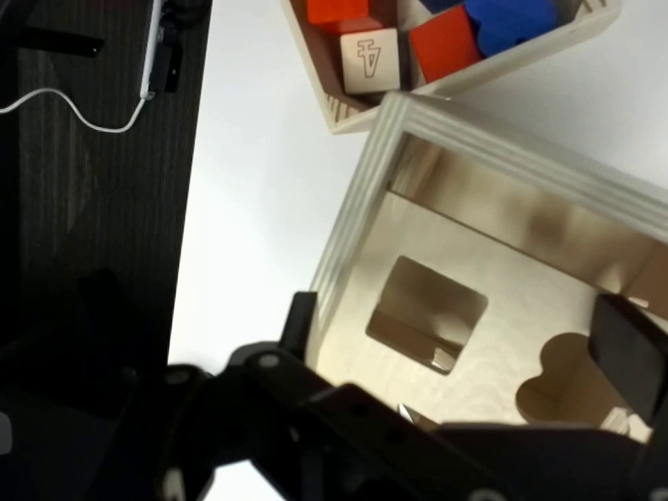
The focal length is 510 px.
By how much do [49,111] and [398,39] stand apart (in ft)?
4.661

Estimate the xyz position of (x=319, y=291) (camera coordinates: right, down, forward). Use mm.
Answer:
(-5, 14, 178)

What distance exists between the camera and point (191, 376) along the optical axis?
109 mm

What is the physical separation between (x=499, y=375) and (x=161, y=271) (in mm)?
1363

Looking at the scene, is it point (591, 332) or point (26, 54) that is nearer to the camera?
point (591, 332)

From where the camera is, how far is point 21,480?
3.296ft

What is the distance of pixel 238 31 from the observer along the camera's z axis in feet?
1.062

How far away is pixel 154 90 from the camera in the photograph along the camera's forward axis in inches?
49.01

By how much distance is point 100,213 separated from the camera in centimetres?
144.4

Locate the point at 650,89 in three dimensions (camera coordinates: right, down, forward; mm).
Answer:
(157, -80, 246)

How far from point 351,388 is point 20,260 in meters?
1.774

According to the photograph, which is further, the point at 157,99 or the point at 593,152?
the point at 157,99

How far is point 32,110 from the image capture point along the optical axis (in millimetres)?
1428

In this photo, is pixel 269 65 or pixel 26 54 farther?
pixel 26 54

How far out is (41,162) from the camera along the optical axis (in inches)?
57.74

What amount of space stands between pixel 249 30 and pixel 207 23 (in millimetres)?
977

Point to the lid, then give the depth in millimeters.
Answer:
(506, 278), 161 millimeters

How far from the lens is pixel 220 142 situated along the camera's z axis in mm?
347
